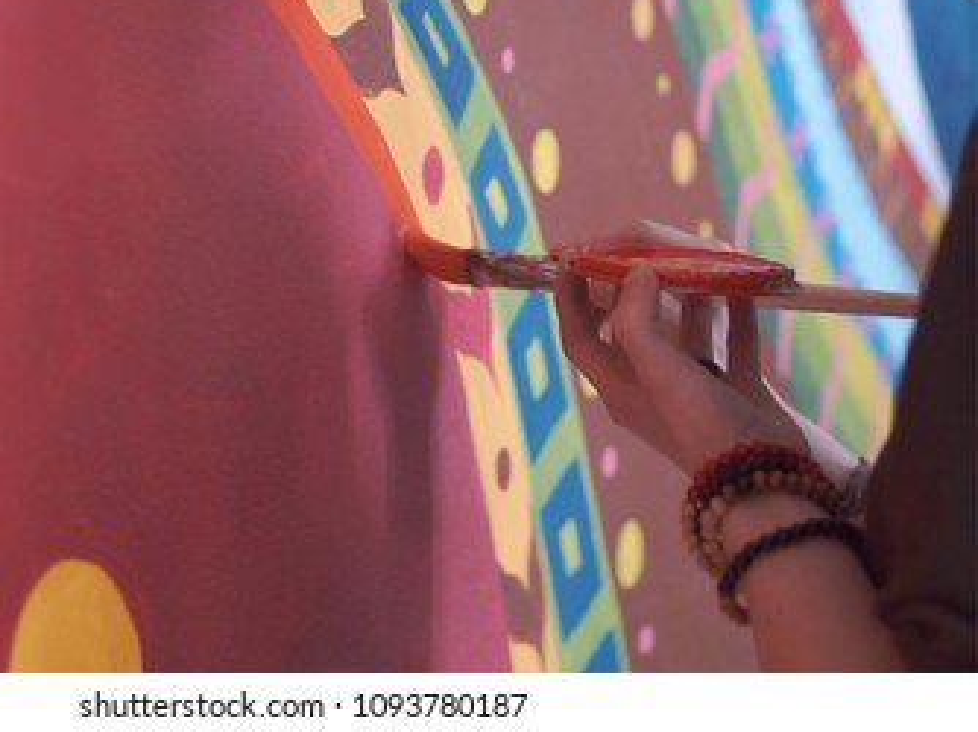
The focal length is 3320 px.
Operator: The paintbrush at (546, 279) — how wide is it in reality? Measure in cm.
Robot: About 2 cm across.
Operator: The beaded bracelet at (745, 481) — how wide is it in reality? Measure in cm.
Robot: About 6 cm across.
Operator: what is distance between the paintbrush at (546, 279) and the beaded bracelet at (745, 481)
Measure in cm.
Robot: 38 cm or so.
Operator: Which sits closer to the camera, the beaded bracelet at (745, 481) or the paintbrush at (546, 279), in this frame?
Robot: Going with the beaded bracelet.
